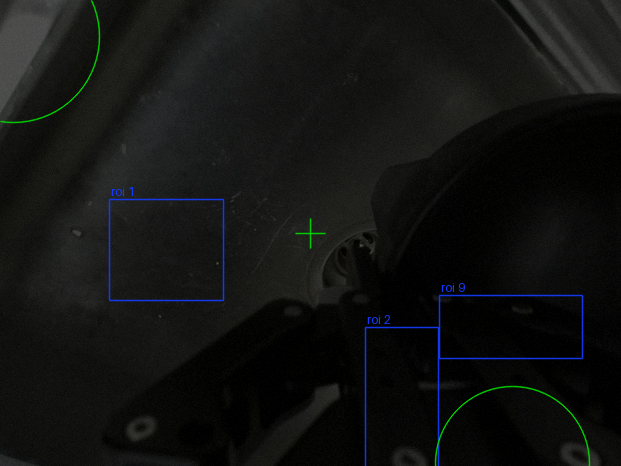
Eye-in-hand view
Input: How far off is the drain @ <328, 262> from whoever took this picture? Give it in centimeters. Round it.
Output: approx. 43 centimetres
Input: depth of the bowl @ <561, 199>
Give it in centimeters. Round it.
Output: approx. 18 centimetres
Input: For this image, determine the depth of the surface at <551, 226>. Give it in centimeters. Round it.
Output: approx. 18 centimetres
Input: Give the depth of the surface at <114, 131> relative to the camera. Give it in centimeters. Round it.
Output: approx. 32 centimetres
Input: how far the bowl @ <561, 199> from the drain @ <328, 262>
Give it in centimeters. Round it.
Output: approx. 26 centimetres
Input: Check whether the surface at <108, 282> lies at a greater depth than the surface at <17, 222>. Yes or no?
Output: yes
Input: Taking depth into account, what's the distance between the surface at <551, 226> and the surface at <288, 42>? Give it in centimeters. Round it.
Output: approx. 21 centimetres
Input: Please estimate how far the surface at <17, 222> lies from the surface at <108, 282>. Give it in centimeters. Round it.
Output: approx. 8 centimetres
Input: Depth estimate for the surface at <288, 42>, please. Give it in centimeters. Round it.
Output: approx. 32 centimetres
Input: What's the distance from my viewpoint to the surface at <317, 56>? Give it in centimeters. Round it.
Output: approx. 33 centimetres
